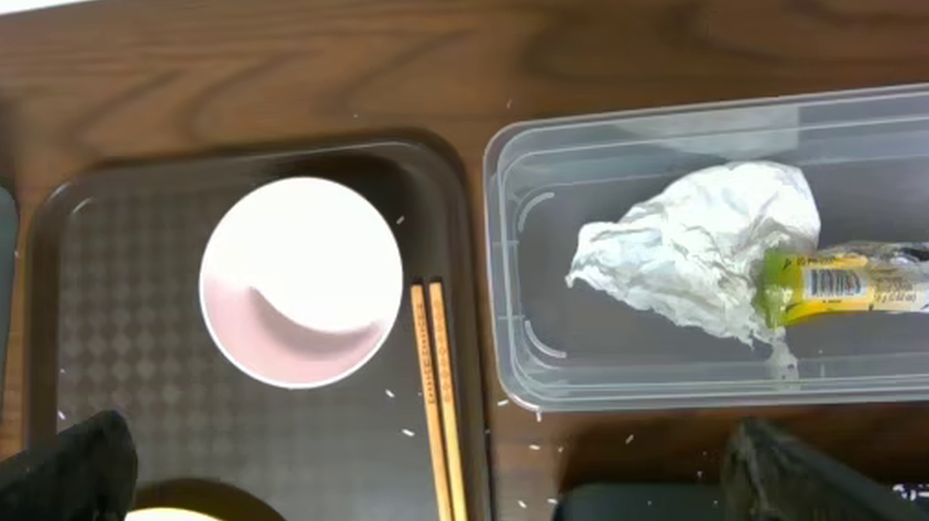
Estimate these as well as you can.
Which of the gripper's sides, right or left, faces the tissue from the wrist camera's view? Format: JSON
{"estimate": "right"}
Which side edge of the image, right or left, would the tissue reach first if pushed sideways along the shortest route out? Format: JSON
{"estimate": "right"}
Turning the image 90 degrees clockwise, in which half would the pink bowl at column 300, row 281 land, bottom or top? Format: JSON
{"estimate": "top"}
